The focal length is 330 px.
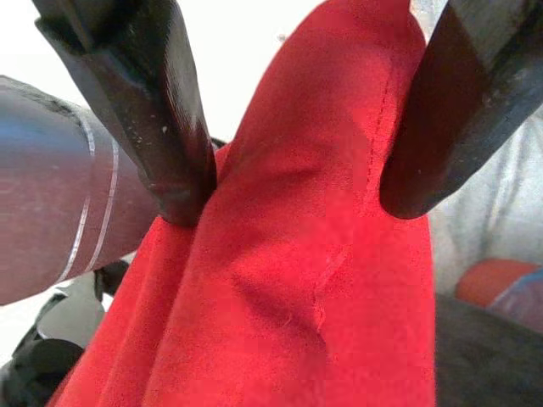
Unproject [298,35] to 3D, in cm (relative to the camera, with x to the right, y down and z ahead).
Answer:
(0.7, -4.9, 9.3)

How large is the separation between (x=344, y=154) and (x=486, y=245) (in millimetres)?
856

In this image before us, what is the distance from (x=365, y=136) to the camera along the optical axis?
2.94 inches

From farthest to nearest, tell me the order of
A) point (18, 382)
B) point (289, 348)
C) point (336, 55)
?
point (18, 382) → point (336, 55) → point (289, 348)

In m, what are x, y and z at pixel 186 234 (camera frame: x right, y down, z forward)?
(-0.023, 0.007, 0.086)

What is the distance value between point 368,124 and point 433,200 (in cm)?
2.6

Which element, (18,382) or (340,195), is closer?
(340,195)

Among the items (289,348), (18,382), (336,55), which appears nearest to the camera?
(289,348)

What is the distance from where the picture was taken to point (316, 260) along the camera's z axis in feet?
0.22

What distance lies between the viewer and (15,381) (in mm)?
313

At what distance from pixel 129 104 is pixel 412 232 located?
0.08 metres

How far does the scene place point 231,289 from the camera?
0.198ft

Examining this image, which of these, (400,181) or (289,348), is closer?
(289,348)

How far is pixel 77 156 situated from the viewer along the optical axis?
0.433 ft

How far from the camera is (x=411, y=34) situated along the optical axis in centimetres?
8.3

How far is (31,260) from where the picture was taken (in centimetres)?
12.2

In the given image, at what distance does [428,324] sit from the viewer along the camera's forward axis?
9.2 centimetres

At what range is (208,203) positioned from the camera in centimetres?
7.5

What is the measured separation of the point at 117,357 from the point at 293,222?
0.05 meters

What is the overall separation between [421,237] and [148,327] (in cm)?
7.8

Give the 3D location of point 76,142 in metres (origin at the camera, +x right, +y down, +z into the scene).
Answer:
(-0.079, -0.026, 0.133)

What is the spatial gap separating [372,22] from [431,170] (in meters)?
0.04
